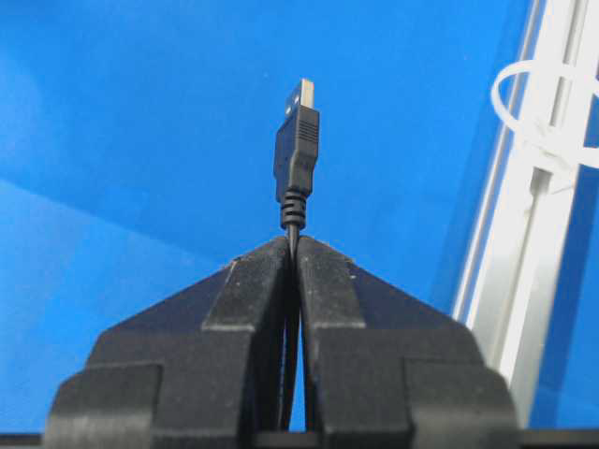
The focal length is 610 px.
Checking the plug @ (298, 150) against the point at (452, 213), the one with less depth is the plug @ (298, 150).
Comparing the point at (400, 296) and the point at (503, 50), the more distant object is the point at (503, 50).
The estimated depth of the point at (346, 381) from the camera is 80 millimetres.
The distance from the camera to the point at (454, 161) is 279 millimetres.
